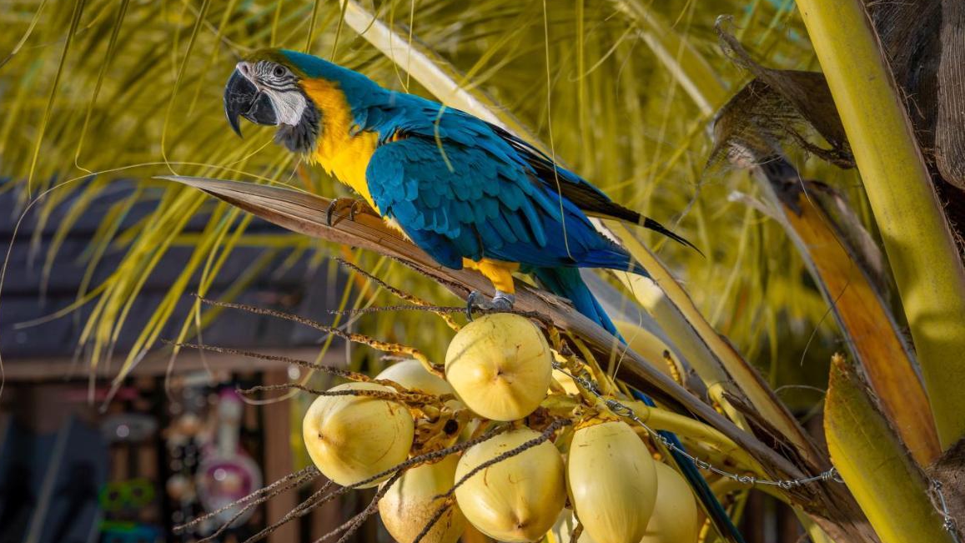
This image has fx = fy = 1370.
Report the depth value at the bunch of young coconut near x=508, y=464. A rough figure will do. 5 feet.
